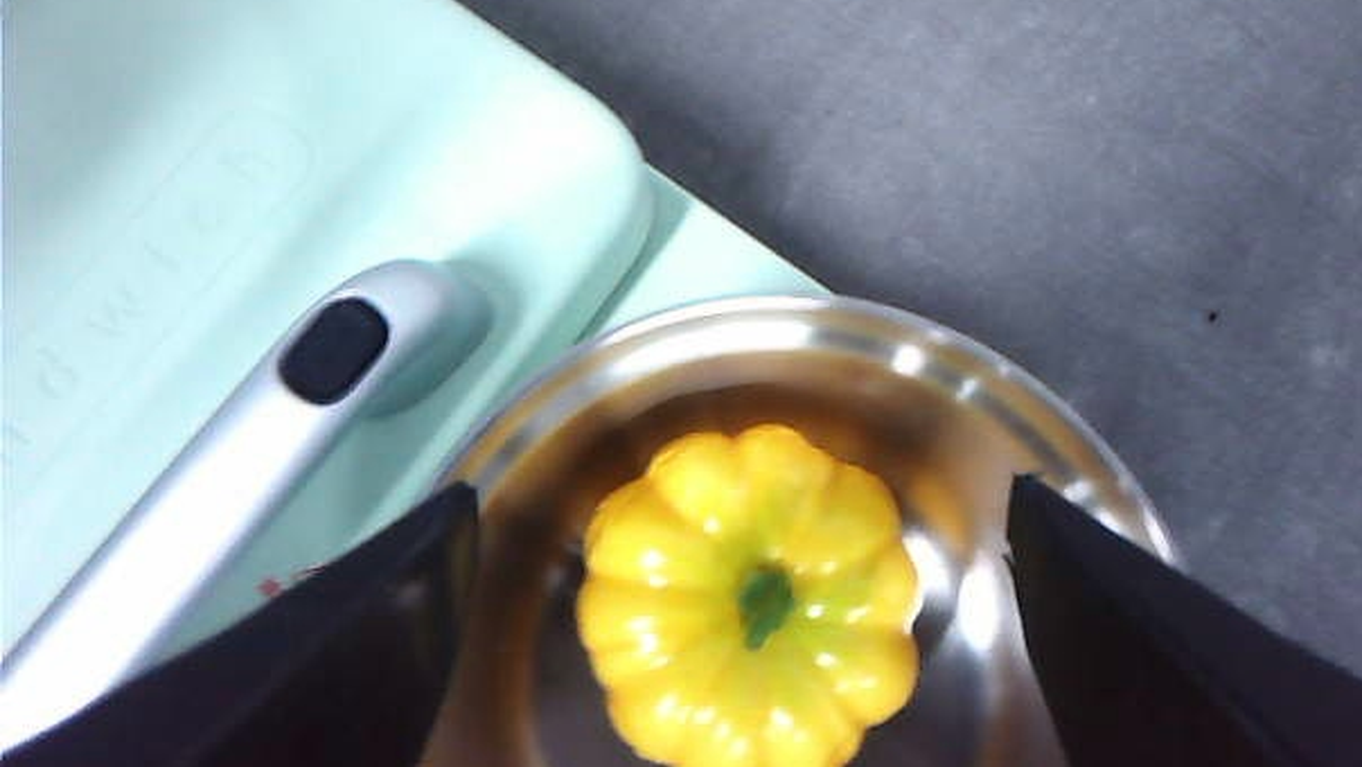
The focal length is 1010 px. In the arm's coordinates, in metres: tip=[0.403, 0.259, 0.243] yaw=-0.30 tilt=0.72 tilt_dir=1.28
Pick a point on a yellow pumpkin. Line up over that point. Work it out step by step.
Yellow pumpkin: at (749, 607)
Going straight down, the gripper lands at: (742, 567)
Gap right in the image ≈ 0.001 m
Gap up in the image ≈ -0.008 m
Image right, in the arm's axes = (cos(yaw), sin(yaw)) = (cos(-0.30), sin(-0.30)) = (0.955, -0.296)
Image up, in the arm's axes = (-sin(yaw), cos(yaw)) = (0.296, 0.955)
Move = gap right × image right + gap up × image up = 0.001 × (0.955, -0.296) + (-0.008) × (0.296, 0.955) = (-0.001, -0.008) m
New position = tip + move = (0.403, 0.259) + (-0.001, -0.008) = (0.402, 0.251) m
Distance to move = √((-0.001)² + (-0.008)²) = 0.008 m
Lined up to begin with (within 0.02 m)? 0.008 < 0.02, so yes
